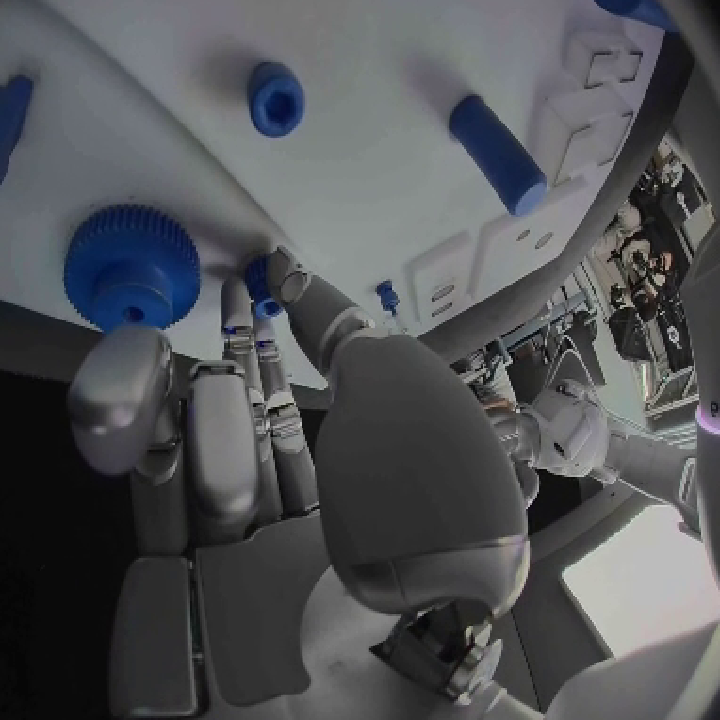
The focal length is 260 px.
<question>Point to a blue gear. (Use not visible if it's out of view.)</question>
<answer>(130, 262)</answer>
